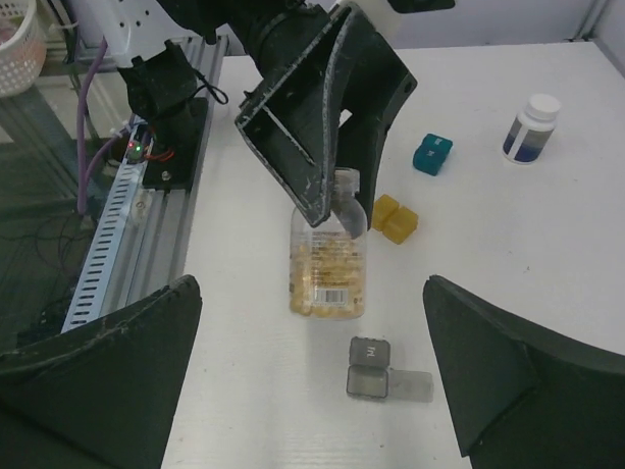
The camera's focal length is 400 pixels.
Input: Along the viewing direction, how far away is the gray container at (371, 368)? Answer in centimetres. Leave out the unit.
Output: 38.0
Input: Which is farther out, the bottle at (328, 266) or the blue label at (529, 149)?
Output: blue label
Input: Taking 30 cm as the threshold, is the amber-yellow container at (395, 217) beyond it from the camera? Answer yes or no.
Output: Yes
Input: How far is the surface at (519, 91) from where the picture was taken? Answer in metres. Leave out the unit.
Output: 0.666
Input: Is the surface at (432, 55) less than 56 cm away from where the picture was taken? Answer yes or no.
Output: No
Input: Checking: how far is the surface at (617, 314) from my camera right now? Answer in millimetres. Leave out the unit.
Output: 425
